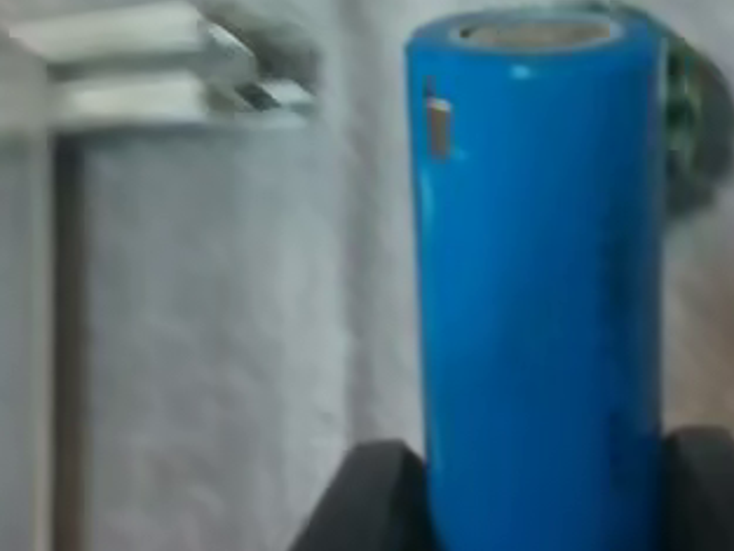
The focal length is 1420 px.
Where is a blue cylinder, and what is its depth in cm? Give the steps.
Pixel: (540, 287)
Edge pixels: (420, 320), (657, 320)
Apparent size = 657 - 420 = 237 px
Real size ≈ 1.4 cm
Depth = focal length * real size / apparent size = 1420 * 1.4 / 237 = 8.4 cm
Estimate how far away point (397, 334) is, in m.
0.305
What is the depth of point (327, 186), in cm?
31.6
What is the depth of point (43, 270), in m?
0.313
